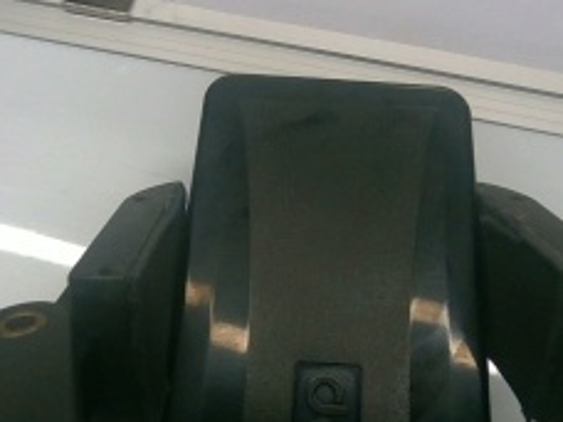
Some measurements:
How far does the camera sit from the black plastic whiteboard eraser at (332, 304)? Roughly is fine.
About 3 inches.
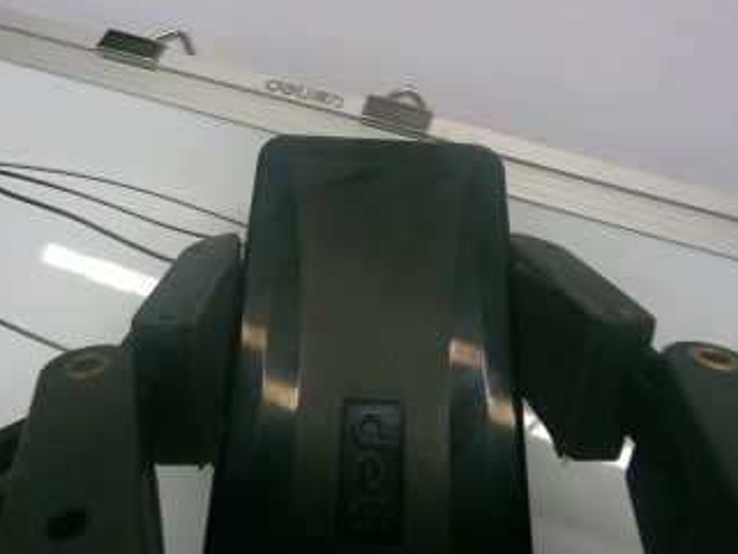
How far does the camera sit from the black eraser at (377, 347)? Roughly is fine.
About 3 inches.
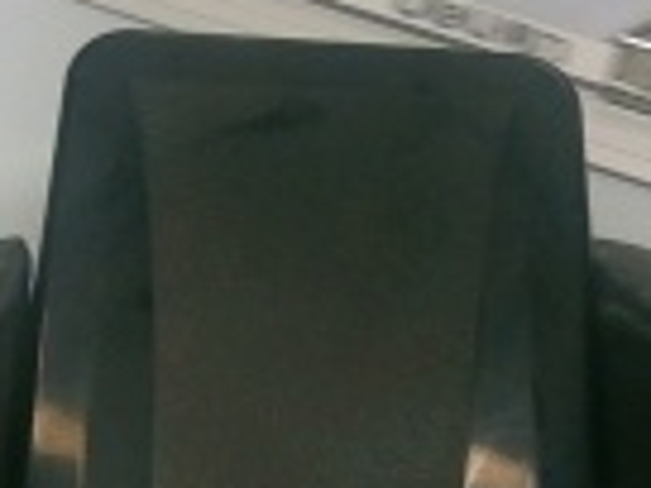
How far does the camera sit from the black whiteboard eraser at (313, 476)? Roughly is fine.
About 3 inches.
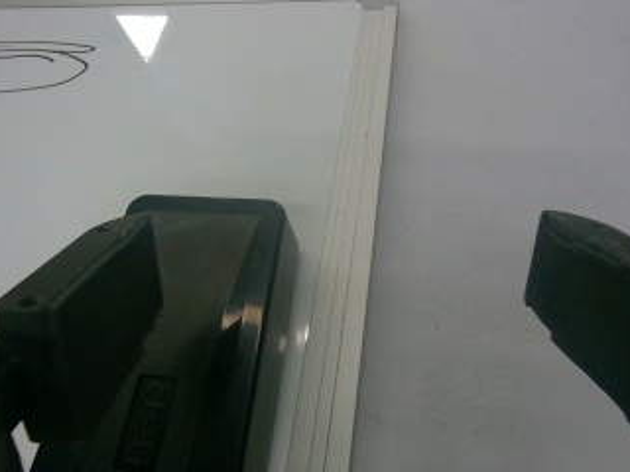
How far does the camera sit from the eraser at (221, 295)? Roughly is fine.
About 4 inches.
